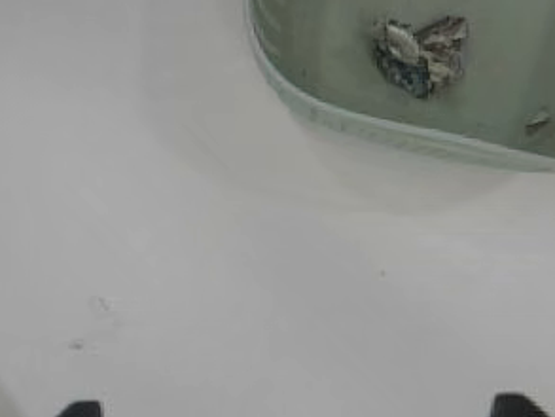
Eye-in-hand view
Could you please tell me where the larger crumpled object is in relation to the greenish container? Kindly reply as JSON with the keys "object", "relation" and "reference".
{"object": "larger crumpled object", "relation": "in", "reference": "greenish container"}
what depth is point (391, 127) at
284mm
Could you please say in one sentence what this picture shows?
A pale, whitish surface with part of a greenish container at the upper right, holding a crumpled greyish object and a smaller bit, while two dark tips show at the bottom edge.
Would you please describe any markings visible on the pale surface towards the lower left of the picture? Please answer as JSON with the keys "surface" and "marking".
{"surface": "pale, whitish surface", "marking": "a few small, faint dark smudges"}
